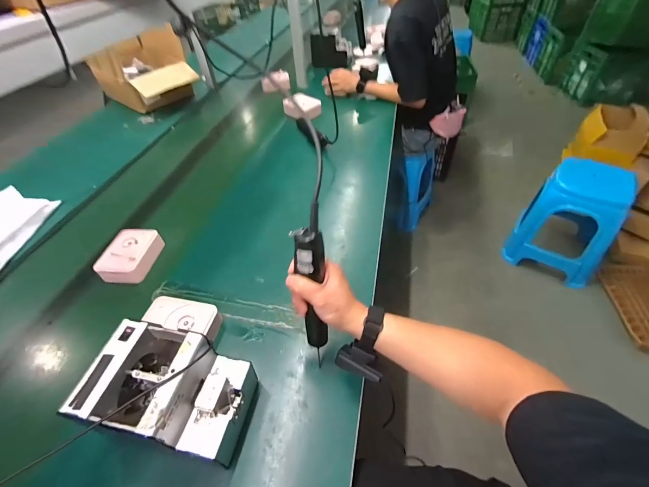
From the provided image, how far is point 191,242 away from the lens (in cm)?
77.2

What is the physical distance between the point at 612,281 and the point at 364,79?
141.0cm

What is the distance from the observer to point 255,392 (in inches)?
19.89

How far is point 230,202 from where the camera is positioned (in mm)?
846

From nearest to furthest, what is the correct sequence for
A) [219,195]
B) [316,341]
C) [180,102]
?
[316,341] < [219,195] < [180,102]

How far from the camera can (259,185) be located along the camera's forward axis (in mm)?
901

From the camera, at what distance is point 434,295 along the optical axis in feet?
4.63

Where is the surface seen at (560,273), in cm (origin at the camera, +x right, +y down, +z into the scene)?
(110.2, 14.1, 143.6)

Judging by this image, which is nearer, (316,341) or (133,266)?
(316,341)

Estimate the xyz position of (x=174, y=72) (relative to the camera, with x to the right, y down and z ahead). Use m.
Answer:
(-0.586, -0.669, 1.201)

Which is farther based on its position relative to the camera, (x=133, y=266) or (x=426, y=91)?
(x=426, y=91)

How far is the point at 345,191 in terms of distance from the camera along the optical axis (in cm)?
136.6

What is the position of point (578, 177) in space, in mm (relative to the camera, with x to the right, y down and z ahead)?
(1048, -272, 1266)

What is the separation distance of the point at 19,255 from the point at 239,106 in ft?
3.71

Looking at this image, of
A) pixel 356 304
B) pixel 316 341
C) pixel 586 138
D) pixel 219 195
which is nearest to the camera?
pixel 356 304

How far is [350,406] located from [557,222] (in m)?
1.78

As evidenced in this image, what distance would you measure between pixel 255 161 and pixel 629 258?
1680 millimetres

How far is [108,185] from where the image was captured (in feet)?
3.40

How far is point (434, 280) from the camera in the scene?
142.4cm

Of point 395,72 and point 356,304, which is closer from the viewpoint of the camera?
point 356,304

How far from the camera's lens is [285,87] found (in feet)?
4.54

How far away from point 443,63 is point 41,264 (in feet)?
4.84

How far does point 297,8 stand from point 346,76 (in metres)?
0.29
